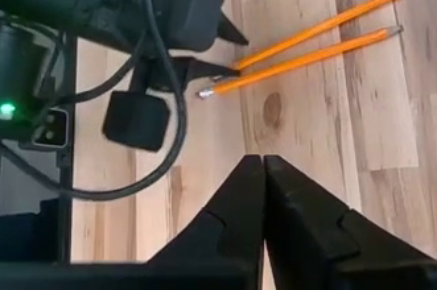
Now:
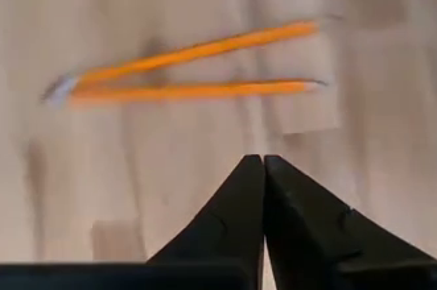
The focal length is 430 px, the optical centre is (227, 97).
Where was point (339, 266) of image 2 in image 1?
on the gripper
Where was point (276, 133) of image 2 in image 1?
[364, 169]
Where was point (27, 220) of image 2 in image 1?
[163, 226]
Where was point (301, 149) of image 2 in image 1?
[384, 183]
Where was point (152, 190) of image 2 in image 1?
hidden
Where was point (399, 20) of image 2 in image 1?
out of view
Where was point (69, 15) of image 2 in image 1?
hidden
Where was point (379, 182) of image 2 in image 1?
out of view
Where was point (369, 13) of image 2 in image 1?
out of view
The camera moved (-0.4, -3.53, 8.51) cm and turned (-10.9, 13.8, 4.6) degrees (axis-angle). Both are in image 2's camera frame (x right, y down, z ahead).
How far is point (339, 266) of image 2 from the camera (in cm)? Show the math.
Match in image 1: it moves with the camera, so can't triangulate
Estimated depth ≈ 5.6 cm
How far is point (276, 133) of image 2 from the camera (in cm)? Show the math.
Match in image 1: (364, 169)
Lens distortion: small
Without the rotation = (364, 169) rotated by (10.9, -13.8, -4.6) degrees = (257, 78)
Shift in y = 78 - 133 = -55 px
Pixels from centre = 78 - 97 = -19 px
Depth = (focal length · move down - pixels from centre · move ahead) / shift = (430 · (-3.53) - (-19) · 8.51) / (-55) = (-1517.9 - (-161.69)) / (-55) = -1356.21 / (-55) = 24.7 cm
